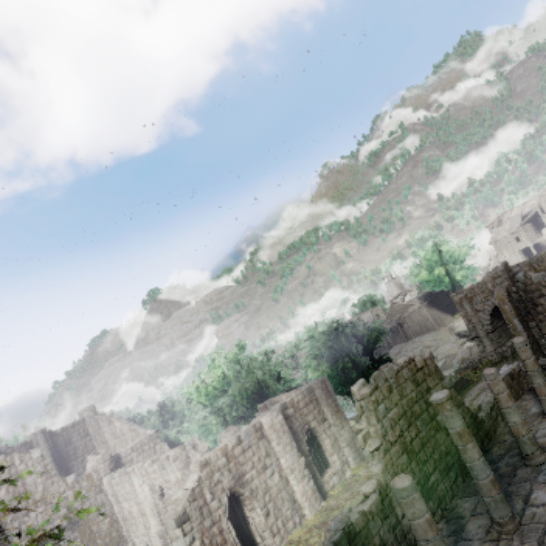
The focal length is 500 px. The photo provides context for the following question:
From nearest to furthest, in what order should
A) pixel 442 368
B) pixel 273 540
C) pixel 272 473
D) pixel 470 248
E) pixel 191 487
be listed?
pixel 191 487 → pixel 273 540 → pixel 272 473 → pixel 442 368 → pixel 470 248

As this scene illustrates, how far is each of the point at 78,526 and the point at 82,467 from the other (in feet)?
37.9

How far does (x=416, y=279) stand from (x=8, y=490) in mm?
60292

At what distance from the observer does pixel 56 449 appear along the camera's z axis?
4852 cm

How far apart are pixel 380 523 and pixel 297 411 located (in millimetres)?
16114

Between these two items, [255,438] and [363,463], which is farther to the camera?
[363,463]

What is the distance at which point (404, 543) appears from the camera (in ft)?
46.2

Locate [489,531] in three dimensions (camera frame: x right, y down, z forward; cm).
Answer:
(614, 730, 1371)

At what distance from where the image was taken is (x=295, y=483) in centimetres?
2714

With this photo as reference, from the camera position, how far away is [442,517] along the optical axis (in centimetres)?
1562

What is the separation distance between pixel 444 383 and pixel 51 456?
135ft

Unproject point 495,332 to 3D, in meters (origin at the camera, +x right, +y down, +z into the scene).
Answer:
(17.60, 4.76, 37.96)

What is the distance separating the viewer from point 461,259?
251 feet

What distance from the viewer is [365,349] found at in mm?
38876

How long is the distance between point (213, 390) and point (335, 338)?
1887cm

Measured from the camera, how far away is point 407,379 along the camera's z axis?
17477 millimetres

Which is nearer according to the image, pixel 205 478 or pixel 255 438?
pixel 205 478

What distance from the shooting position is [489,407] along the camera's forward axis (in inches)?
816

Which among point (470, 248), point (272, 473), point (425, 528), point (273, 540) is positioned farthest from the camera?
point (470, 248)

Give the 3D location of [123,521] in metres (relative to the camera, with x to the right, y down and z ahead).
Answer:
(-11.54, 19.57, 40.14)

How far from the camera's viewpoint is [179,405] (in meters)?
70.7

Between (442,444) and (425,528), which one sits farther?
(442,444)

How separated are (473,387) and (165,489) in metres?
22.9
